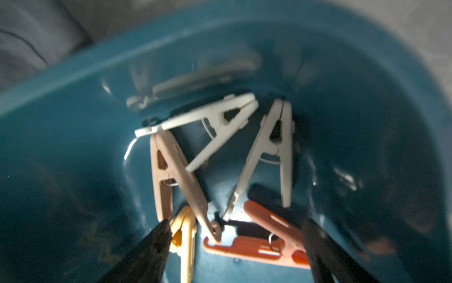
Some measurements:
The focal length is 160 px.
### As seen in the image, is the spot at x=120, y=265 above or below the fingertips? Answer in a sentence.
The spot at x=120, y=265 appears below the fingertips in the image.

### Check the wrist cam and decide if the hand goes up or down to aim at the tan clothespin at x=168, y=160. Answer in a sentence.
The answer is up.

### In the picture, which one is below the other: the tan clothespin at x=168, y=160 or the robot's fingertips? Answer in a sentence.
The robot's fingertips appear below the tan clothespin at x=168, y=160 in the picture.

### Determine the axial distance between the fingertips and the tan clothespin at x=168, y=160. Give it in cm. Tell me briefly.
1.9 cm ahead.

